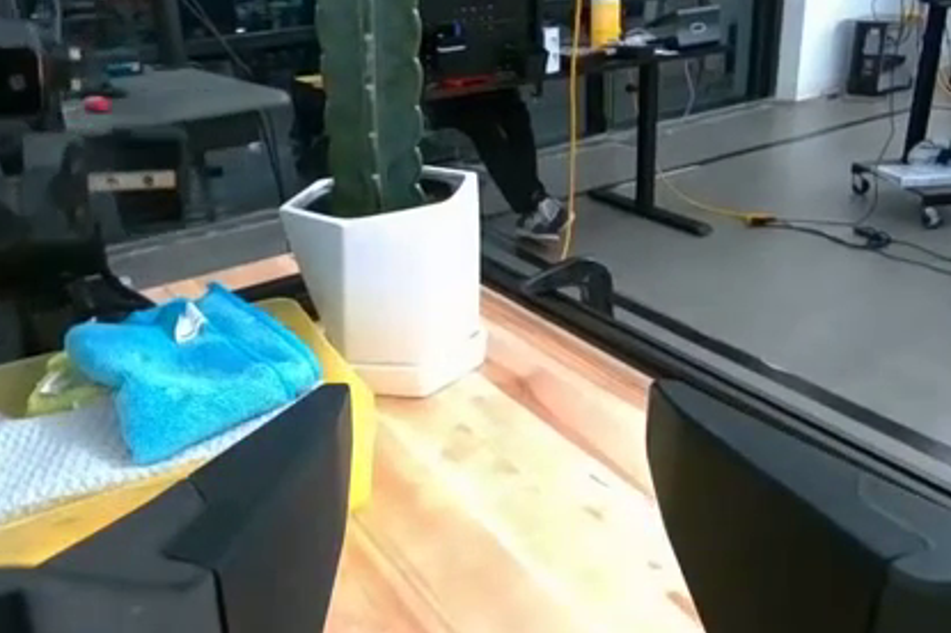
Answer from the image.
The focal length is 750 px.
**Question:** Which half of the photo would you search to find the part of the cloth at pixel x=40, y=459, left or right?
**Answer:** Left.

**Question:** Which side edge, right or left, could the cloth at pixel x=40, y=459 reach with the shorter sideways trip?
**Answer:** Left.

